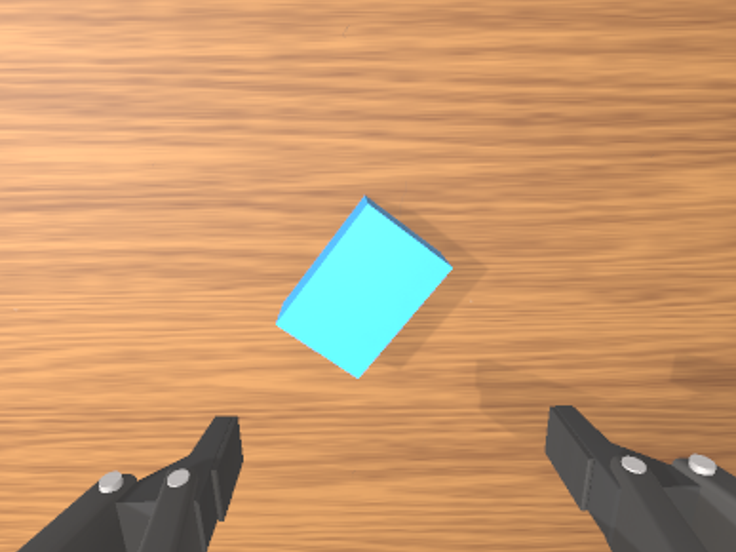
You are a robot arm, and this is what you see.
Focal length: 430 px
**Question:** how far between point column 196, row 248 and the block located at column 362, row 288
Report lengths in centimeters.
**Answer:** 9.1

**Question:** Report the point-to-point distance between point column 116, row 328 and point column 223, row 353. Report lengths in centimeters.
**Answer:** 6.0

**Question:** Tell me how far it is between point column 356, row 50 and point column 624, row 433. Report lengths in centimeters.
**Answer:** 26.9

